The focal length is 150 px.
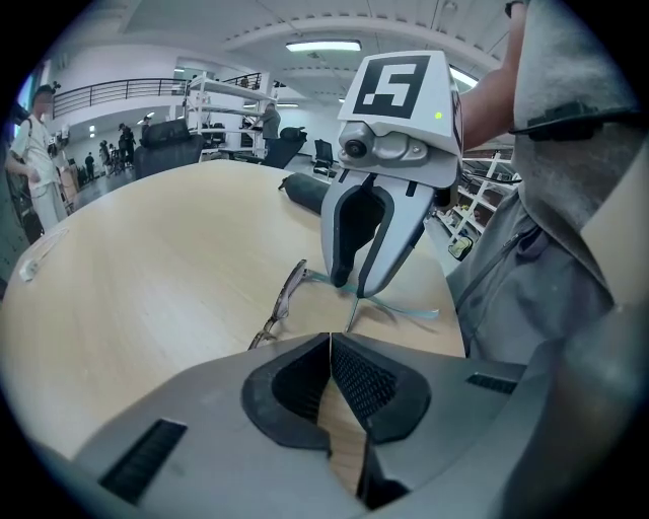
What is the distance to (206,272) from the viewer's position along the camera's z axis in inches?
5.40

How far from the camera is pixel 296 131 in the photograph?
3.673 feet

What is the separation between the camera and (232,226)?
20.4 centimetres

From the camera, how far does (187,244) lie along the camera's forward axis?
15.4 cm

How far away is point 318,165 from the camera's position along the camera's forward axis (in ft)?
8.76

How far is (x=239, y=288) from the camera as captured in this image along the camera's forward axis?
0.14 meters
